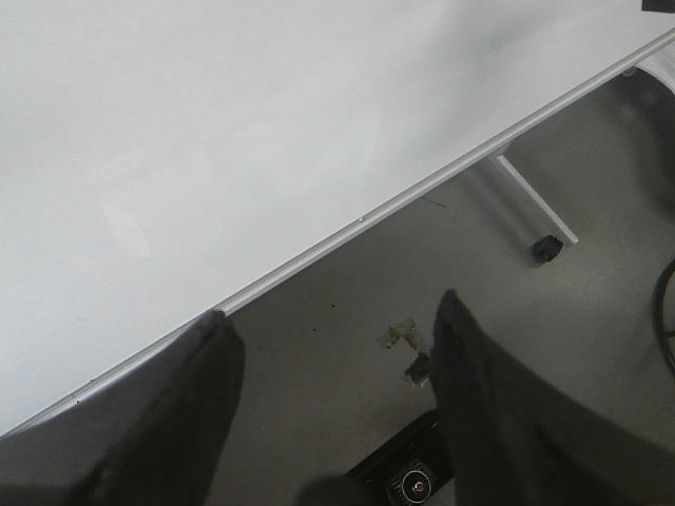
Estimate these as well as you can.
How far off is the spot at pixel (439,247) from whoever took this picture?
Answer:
124.5 centimeters
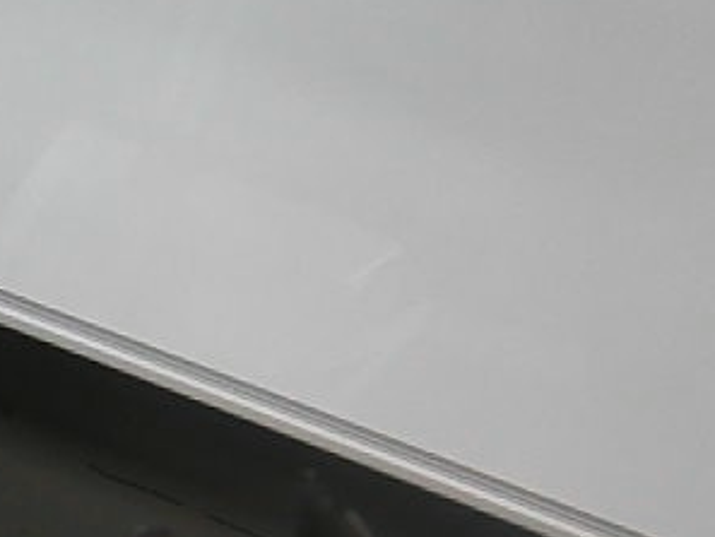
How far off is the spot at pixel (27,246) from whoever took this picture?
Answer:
51.4 centimeters
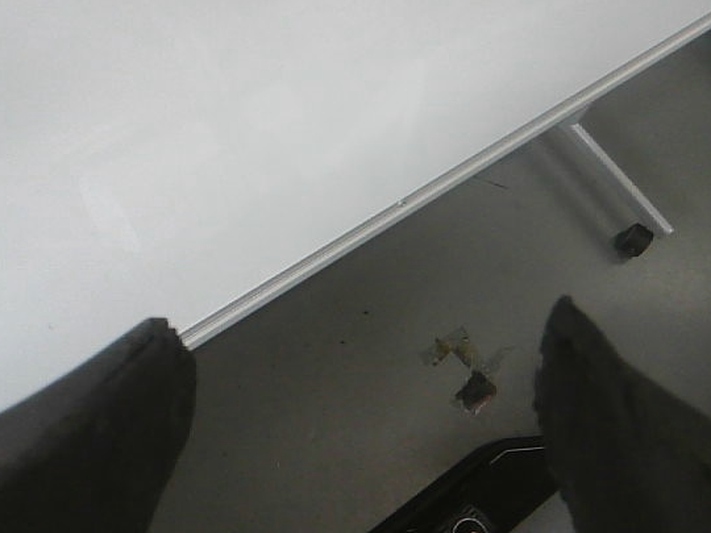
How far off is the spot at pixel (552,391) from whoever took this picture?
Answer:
10.9 centimeters
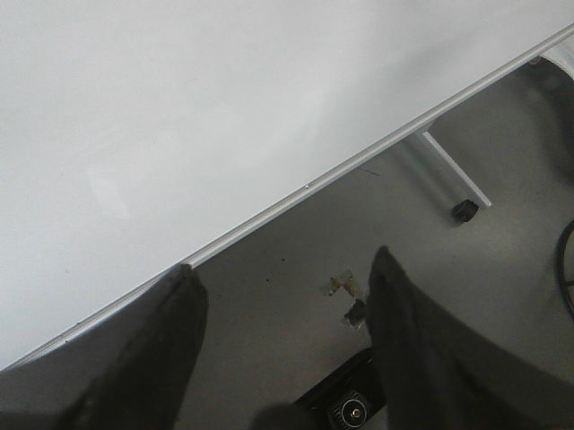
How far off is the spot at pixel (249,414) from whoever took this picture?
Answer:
99.6 centimeters
